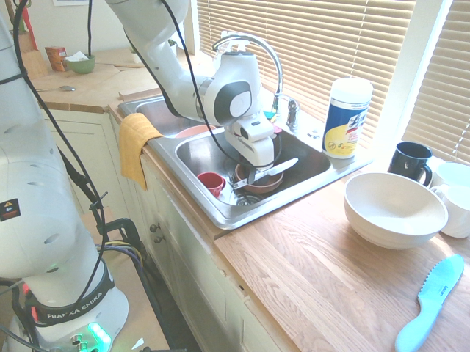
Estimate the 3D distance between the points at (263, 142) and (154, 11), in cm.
35.2
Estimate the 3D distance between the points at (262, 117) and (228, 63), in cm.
15.0
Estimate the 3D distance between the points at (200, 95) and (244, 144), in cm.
19.3
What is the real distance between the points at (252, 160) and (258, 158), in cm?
4.7
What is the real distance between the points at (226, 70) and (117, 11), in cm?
23.5
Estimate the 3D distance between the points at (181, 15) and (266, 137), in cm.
31.4
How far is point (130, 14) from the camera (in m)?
0.392
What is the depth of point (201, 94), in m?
0.573
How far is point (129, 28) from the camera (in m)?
0.426
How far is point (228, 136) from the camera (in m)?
0.811
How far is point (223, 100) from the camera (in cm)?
55.7
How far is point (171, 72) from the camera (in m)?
0.582
